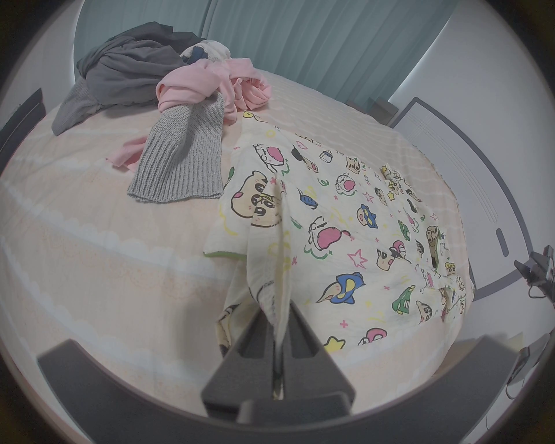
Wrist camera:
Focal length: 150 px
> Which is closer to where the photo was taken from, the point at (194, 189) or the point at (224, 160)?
point at (194, 189)
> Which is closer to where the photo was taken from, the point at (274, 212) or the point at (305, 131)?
point at (274, 212)
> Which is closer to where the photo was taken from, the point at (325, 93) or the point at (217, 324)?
point at (217, 324)
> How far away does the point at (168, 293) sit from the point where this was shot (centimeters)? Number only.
8.7
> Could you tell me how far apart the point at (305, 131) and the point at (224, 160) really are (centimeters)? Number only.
22.1
